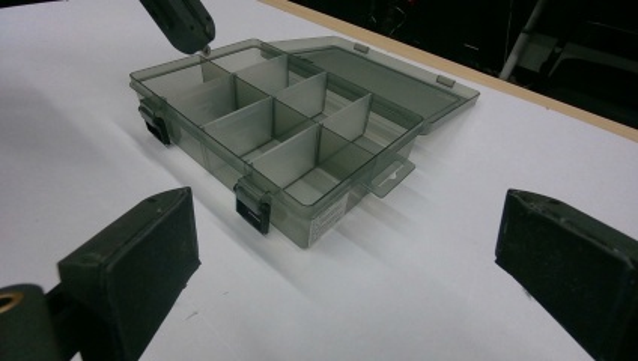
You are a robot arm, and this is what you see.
pixel (402,33) depth estimate	76.3 inches
closer: pixel (330,44) or pixel (420,288)	pixel (420,288)
pixel (139,27) camera depth	16.8 inches
pixel (112,194) distance from lens	8.6 inches
pixel (622,89) depth estimate	36.1 inches
estimated depth of pixel (580,310)	2.5 inches
